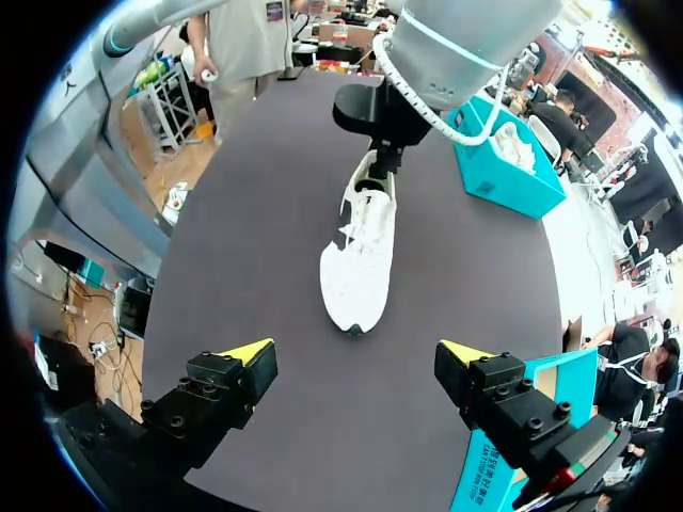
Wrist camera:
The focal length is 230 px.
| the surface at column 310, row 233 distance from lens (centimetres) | 39.5 |
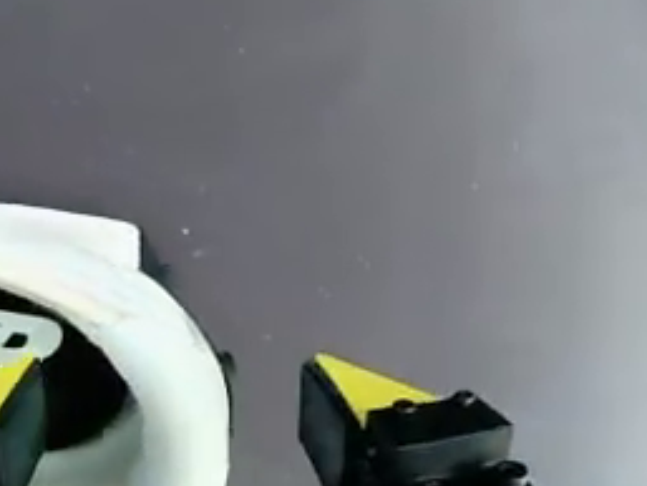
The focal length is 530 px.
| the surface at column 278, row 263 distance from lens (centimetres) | 21.7 |
